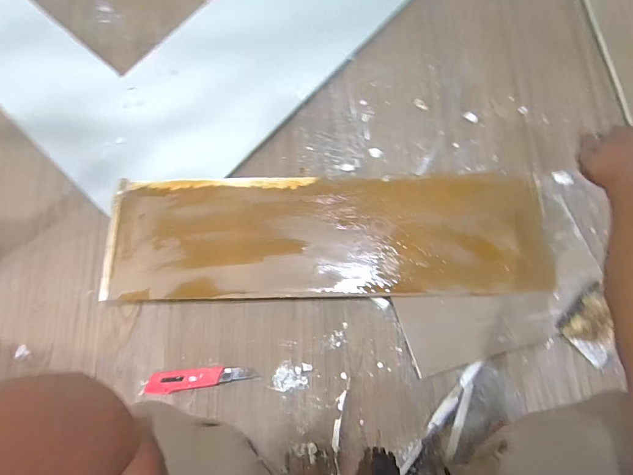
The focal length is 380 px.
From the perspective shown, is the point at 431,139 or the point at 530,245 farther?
the point at 431,139

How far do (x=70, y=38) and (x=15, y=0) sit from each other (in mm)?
147

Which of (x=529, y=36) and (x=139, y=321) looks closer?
(x=139, y=321)

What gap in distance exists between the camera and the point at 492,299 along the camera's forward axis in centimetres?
64.2

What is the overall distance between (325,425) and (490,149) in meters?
0.581

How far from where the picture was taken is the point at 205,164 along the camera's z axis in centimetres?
73.1

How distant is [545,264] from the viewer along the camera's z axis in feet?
2.149

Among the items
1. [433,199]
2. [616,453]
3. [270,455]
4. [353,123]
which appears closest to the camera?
[616,453]

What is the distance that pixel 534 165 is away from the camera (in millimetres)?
717

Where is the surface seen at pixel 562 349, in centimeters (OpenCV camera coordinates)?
(40.9, 18.6, 63.6)

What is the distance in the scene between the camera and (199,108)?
0.753m

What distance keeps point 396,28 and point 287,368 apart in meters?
0.716

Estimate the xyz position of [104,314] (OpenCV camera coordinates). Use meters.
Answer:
(-0.377, 0.136, 0.680)

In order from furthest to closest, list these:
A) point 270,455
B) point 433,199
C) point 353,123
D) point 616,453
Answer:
point 353,123, point 433,199, point 270,455, point 616,453

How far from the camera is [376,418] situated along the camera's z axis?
2.056 ft

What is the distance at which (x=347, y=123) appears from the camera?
2.483 ft

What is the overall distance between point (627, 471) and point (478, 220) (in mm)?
473

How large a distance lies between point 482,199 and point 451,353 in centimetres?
27.8

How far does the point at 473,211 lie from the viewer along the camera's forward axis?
684mm

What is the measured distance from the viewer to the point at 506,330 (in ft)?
2.090

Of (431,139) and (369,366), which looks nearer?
(369,366)

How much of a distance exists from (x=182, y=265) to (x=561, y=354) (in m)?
0.658

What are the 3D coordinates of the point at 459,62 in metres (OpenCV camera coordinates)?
(0.291, -0.356, 0.779)
